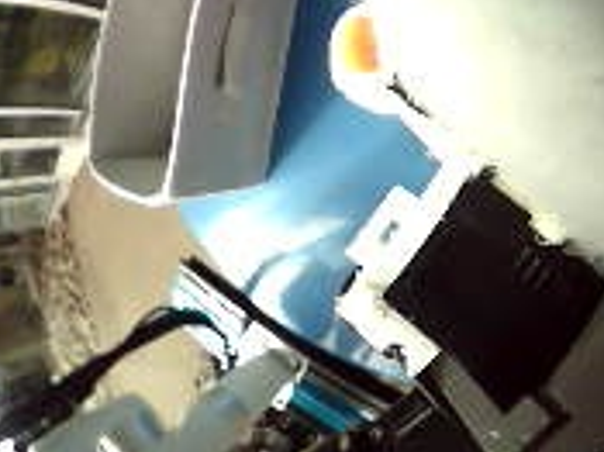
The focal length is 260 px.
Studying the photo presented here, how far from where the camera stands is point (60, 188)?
2.783 m

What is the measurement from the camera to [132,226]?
205.0 cm

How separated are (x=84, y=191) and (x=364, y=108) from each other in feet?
11.779

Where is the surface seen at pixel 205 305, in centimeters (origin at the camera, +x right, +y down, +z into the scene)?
(-21.6, 18.3, 56.4)

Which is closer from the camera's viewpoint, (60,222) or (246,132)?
(246,132)

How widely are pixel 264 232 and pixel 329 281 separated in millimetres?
119

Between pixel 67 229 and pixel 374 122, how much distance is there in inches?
193.22

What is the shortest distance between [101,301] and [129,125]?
12.635 feet

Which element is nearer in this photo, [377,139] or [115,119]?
[377,139]

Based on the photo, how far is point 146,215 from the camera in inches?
74.62

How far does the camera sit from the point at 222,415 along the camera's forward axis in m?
0.356

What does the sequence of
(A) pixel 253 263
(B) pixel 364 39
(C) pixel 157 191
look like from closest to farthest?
(B) pixel 364 39, (C) pixel 157 191, (A) pixel 253 263

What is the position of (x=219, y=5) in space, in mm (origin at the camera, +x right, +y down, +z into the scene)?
(-75, -203, 185)

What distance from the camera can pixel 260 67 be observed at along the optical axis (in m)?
0.271

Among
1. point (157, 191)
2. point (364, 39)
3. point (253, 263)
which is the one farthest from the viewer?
point (253, 263)

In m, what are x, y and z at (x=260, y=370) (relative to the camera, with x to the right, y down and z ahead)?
(-0.072, 0.264, 0.441)

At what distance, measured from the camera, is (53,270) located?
12.020 ft

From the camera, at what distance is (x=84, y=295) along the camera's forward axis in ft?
11.457

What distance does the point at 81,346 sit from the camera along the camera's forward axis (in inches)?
155.83

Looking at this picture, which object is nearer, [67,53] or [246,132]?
[246,132]

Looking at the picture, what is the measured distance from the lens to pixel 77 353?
404.9 cm

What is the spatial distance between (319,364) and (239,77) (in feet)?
1.527

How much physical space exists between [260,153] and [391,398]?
18.74 inches
